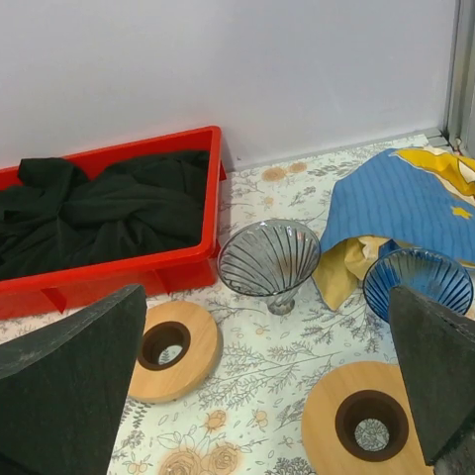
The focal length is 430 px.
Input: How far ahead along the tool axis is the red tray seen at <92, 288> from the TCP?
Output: Roughly 20.9 cm ahead of the tips.
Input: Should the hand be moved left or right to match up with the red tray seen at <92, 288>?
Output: For the red tray seen at <92, 288>, it's left.
